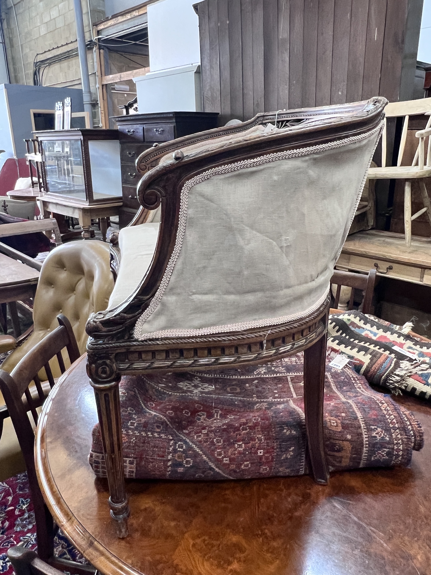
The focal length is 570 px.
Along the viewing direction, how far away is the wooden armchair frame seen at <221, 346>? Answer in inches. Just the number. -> 40.7
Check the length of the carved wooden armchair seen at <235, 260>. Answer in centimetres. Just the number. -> 80.4
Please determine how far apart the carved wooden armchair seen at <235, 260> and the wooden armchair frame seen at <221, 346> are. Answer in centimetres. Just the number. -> 16.4
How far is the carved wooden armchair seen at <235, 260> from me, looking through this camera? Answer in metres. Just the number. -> 0.980
